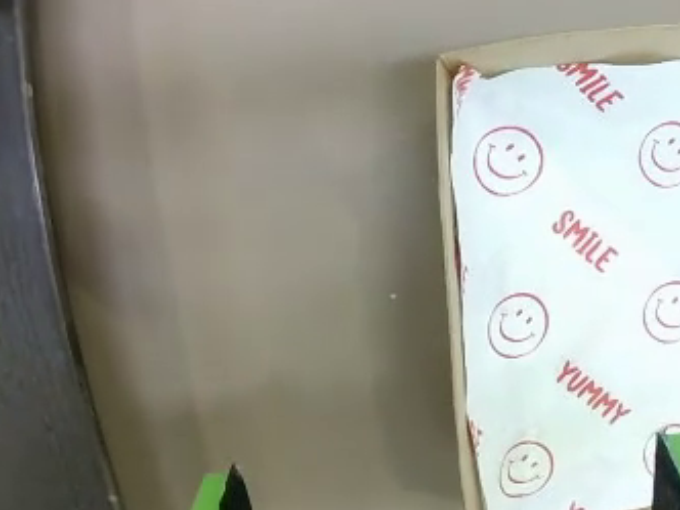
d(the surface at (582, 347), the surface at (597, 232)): 3.3 cm
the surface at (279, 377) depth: 20.1 cm
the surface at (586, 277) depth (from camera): 19.2 cm
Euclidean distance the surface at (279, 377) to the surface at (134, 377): 4.2 cm
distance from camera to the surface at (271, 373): 20.1 cm
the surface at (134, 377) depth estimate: 20.4 cm
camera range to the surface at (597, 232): 18.9 cm
